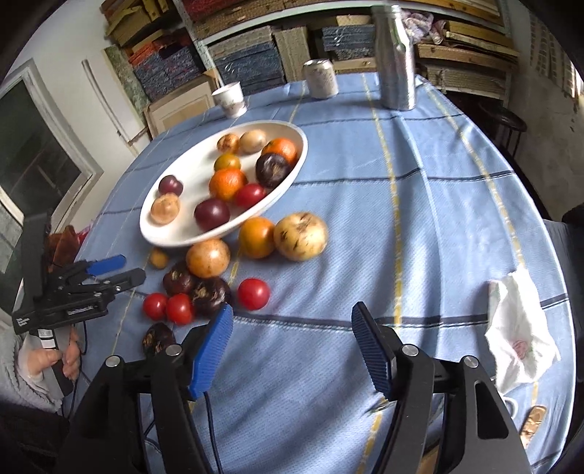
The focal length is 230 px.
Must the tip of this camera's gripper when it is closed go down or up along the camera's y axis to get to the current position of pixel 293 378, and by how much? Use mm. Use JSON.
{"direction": "down", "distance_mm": 61}

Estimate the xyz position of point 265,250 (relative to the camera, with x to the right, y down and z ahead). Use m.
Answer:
(-0.025, 0.002, 0.200)

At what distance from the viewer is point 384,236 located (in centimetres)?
19.5

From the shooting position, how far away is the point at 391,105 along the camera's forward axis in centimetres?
32.3

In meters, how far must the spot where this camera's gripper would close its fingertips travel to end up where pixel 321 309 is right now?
0.051

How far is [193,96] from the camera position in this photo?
1.068 meters

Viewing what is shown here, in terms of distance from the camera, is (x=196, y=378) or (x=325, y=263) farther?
(x=325, y=263)

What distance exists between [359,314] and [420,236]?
114mm

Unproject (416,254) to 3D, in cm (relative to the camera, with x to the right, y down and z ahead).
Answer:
(10.2, 0.5, 16.7)

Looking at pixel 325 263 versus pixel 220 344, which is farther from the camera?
pixel 325 263

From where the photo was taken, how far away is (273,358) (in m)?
0.161

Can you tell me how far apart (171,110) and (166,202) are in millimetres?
1386

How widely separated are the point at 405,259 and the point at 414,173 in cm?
11.3

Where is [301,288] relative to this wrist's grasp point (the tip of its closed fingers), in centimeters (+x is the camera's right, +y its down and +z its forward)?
(0.5, -0.3, 6.0)

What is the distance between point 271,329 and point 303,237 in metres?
0.079

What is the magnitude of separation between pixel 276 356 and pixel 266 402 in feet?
0.129

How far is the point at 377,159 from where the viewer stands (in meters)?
0.256

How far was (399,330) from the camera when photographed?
141 millimetres

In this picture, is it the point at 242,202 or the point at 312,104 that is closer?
the point at 242,202

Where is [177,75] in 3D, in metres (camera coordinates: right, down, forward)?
(-0.791, -1.182, 1.039)

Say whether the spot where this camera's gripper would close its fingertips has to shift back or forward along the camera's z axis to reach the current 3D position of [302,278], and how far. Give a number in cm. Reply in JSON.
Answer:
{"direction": "forward", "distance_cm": 6.6}

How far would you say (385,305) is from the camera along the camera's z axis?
0.511ft

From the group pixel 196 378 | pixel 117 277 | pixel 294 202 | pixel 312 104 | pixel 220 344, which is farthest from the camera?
pixel 312 104

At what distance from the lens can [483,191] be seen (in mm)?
182

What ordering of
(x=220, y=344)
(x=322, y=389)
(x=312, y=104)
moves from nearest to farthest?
(x=220, y=344) → (x=322, y=389) → (x=312, y=104)

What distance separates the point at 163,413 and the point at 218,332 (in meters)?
0.053

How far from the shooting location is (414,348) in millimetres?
72
